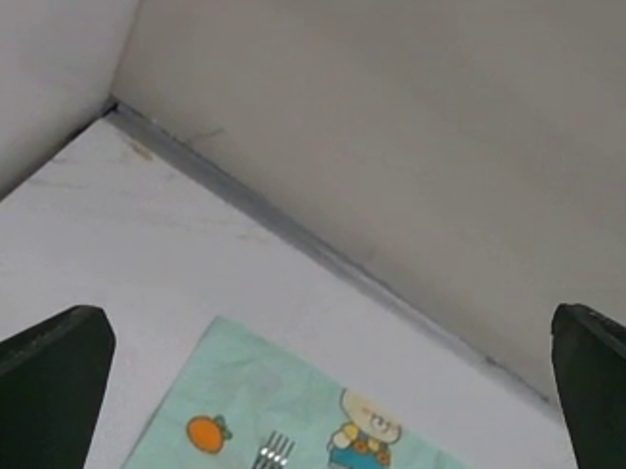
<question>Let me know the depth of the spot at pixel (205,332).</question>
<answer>Estimated at 71.6 centimetres.</answer>
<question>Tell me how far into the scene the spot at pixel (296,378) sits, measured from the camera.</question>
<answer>Around 73.2 centimetres.</answer>
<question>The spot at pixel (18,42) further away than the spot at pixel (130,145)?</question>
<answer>no</answer>
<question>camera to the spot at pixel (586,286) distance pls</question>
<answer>The spot at pixel (586,286) sits about 79.0 centimetres away.</answer>
